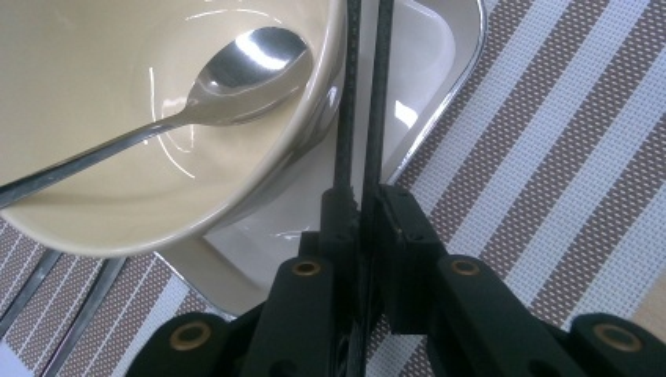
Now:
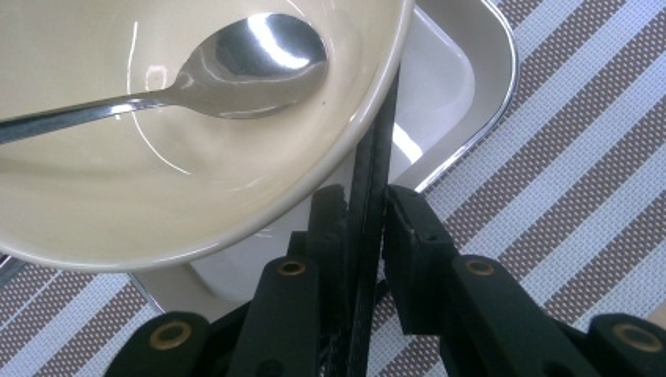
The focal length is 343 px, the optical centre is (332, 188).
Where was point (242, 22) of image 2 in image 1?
[231, 44]
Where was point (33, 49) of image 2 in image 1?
[76, 110]
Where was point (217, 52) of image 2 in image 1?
[214, 74]
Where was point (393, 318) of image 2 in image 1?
hidden
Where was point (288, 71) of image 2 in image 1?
[275, 72]
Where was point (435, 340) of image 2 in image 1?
hidden
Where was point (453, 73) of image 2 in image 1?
[430, 33]
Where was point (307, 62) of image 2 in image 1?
[289, 60]
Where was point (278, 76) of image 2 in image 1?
[268, 78]
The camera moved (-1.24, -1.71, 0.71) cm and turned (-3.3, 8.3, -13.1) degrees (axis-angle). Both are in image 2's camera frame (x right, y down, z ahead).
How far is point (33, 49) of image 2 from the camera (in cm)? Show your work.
Match in image 1: (76, 110)
Lens distortion: small
Without the rotation = (76, 110) rotated by (3.3, -8.3, 13.1) degrees = (14, 6)
Disparity in y = 6 - 49 = -43 px
Pixels from centre = 6 - 188 = -182 px
Depth = (focal length * move down - pixels from centre * move ahead) / disparity = (343 * (-1.71) - (-182) * 0.71) / (-43) = (-586.53 - (-129.22)) / (-43) = -457.31 / (-43) = 10.6 cm
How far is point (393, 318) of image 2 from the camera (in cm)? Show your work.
Match in image 1: hidden, so can't triangulate
Depth by eye: about 12.6 cm
